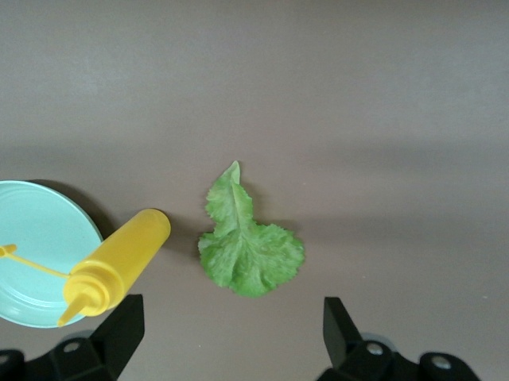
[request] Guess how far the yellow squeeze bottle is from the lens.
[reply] About 23.4 cm.
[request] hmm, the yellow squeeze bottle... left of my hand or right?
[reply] Left.
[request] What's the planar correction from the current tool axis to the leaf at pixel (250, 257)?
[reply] 0.5 cm to the right, 4.6 cm down.
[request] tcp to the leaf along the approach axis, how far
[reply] About 21.0 cm.
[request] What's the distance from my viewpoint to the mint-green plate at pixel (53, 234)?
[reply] About 38.1 cm.
